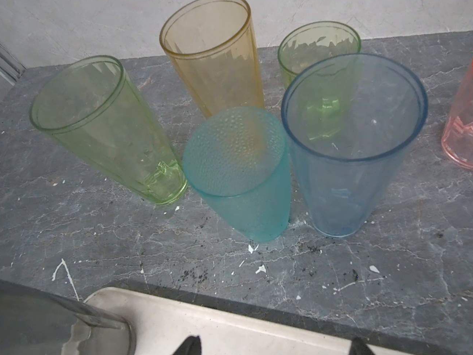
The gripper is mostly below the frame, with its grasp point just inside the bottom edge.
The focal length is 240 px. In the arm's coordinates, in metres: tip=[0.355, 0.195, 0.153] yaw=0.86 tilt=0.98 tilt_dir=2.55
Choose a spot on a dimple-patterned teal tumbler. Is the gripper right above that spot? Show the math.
Dimple-patterned teal tumbler: at (246, 204)
Spot straight below the gripper: (298, 349)
Offset right in the image ≈ -0.024 m
Offset up in the image ≈ 0.085 m
Image right, in the arm's axes = (cos(yaw), sin(yaw)) = (cos(0.86), sin(0.86)) = (0.652, 0.758)
Image up, in the arm's axes = (-sin(yaw), cos(yaw)) = (-0.758, 0.652)
Move = offset right * image right + offset up * image up = -0.024 * (0.652, 0.758) + 0.085 * (-0.758, 0.652) = (-0.080, 0.037) m
Goal = tip + move = (0.355, 0.195) + (-0.080, 0.037) = (0.275, 0.232) m
Distance to move = sqrt((-0.080)^2 + 0.037^2) = 0.088 m
Lined up (within 0.02 m)? 0.088 >= 0.02, so no
